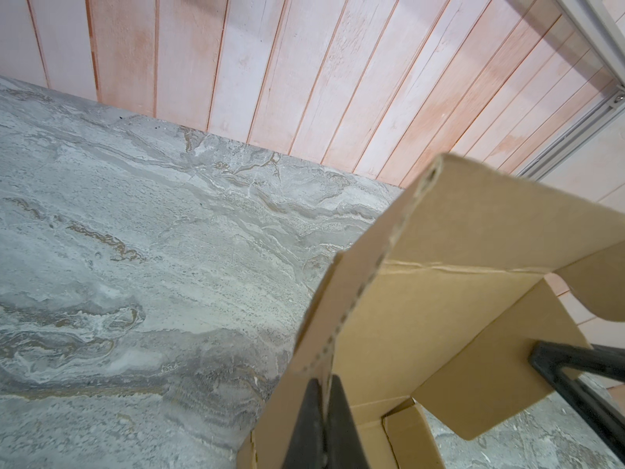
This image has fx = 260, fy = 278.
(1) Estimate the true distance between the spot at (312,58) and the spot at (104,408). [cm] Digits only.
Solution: 43.2
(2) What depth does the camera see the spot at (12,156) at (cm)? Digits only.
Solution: 27.3
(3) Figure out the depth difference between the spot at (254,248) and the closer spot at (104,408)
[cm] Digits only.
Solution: 13.7
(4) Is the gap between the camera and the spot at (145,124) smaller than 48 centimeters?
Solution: Yep
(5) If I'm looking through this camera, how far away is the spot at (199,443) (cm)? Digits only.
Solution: 19.7
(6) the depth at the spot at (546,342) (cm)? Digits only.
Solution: 16.0
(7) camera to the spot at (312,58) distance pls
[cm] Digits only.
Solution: 38.8
